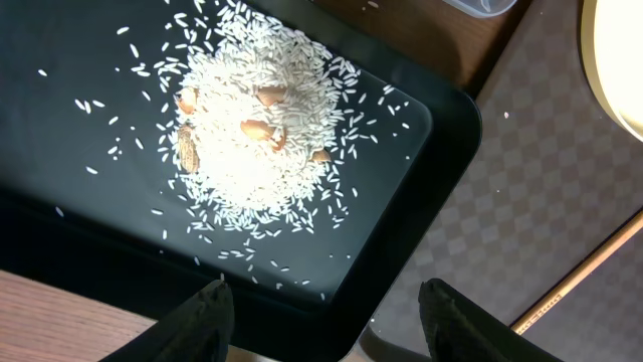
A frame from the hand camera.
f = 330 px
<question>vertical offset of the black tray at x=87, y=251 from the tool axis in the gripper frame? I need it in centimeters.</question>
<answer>down 5.2</answer>
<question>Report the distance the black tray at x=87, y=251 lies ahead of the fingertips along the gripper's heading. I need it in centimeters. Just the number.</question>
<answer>8.5</answer>
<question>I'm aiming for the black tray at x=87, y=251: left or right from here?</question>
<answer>left</answer>
